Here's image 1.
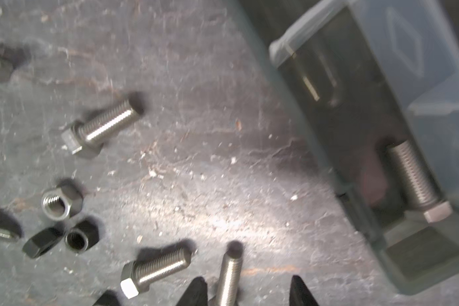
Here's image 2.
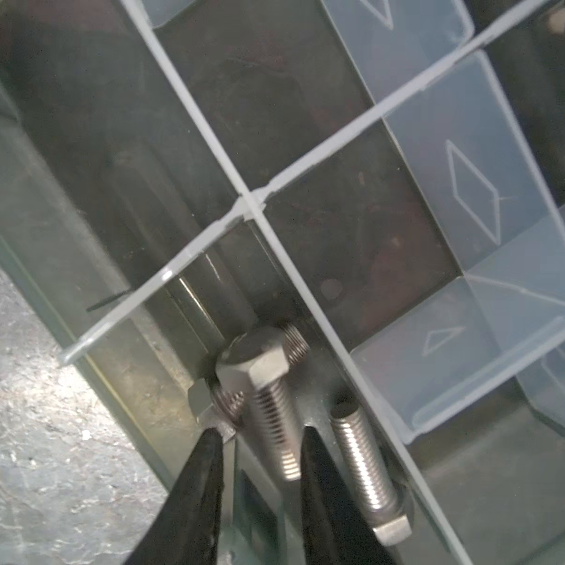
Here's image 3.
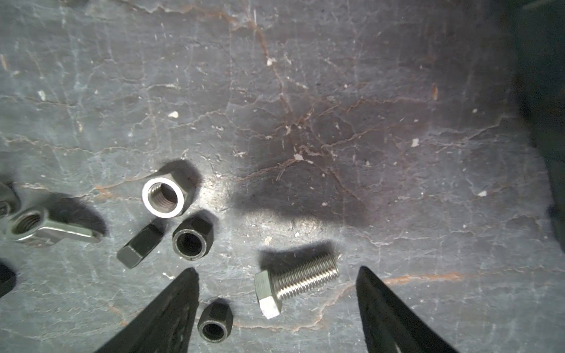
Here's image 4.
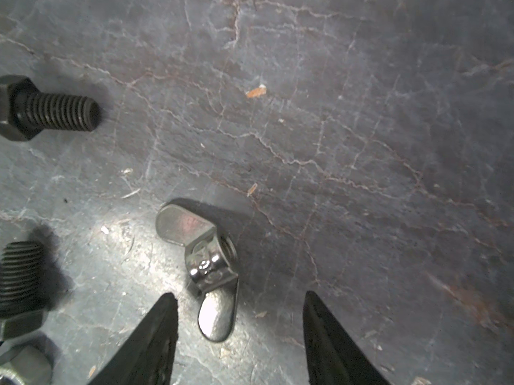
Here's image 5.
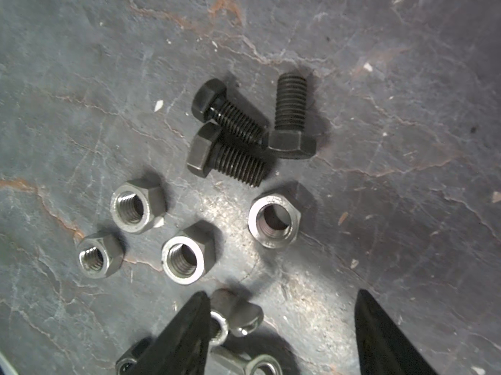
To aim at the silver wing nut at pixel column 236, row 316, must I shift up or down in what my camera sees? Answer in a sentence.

Nudge it down.

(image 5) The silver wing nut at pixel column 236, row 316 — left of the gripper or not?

yes

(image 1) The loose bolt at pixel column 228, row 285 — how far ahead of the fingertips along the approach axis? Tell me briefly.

5.5cm.

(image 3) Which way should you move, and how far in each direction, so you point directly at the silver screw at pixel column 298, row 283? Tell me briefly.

Just 1.4cm to the right and 2.2cm down.

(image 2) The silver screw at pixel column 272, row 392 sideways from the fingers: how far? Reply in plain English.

Roughly 0.5cm to the right for the silver screw at pixel column 272, row 392.

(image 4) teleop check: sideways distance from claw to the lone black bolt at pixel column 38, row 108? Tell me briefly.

About 7.7cm to the left, I think.

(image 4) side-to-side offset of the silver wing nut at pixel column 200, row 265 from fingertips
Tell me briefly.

Roughly 1.5cm to the left.

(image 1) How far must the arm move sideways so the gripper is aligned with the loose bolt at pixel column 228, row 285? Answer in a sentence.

It's 1.4cm to the left.

